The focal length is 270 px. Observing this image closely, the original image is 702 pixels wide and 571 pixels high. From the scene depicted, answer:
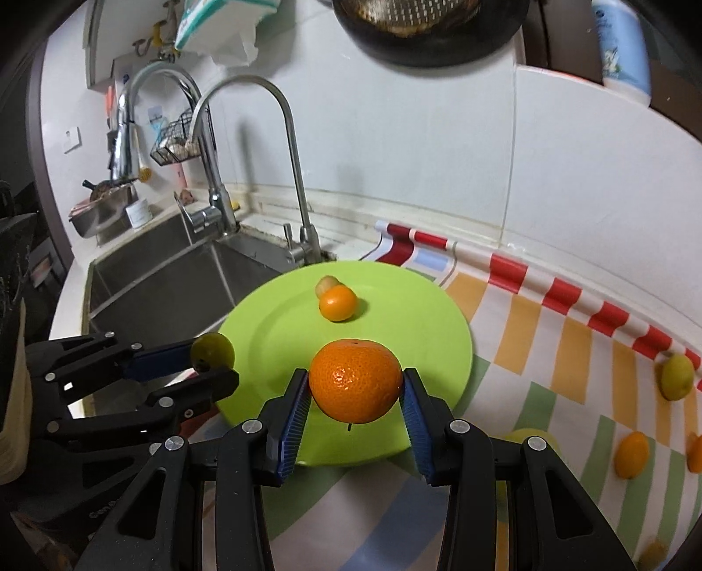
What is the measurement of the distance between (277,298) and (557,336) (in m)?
0.292

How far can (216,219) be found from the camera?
47.8 cm

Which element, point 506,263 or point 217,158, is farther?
point 217,158

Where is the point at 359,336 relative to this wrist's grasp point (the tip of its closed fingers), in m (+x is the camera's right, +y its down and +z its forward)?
(0.003, -0.007, 0.107)

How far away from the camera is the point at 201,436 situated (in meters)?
0.165

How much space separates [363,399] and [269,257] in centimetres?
35.3

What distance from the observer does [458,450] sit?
70mm

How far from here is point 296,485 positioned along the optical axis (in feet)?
0.466

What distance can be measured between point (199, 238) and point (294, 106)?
1.150 feet

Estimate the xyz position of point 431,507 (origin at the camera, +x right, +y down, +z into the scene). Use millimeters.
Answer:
(46, 124, 124)

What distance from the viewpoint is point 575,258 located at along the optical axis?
21.5cm

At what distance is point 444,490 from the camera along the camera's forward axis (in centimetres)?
13.2

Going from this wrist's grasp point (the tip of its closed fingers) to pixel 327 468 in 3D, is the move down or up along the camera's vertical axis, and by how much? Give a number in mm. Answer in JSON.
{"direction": "down", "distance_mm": 71}

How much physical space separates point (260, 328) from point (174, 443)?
0.618 ft

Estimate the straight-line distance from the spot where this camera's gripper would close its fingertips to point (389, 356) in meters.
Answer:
0.026

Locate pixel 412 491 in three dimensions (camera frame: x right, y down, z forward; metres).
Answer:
(0.036, 0.116, 0.135)

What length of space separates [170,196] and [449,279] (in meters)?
1.035

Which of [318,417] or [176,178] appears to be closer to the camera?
[318,417]

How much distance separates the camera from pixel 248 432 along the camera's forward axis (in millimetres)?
74

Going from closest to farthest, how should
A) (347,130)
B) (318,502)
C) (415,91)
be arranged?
(318,502) → (415,91) → (347,130)

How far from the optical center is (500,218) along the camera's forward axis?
0.848 feet

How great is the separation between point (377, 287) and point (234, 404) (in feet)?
0.579

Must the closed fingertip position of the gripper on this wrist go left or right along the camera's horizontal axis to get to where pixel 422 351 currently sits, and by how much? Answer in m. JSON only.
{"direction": "right", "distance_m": 0.054}

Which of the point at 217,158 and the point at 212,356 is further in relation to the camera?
the point at 217,158

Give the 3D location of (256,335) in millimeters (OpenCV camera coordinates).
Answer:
(-90, 30, 239)

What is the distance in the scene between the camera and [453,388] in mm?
171

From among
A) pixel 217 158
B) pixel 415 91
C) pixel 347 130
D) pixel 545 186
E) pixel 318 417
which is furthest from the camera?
pixel 217 158
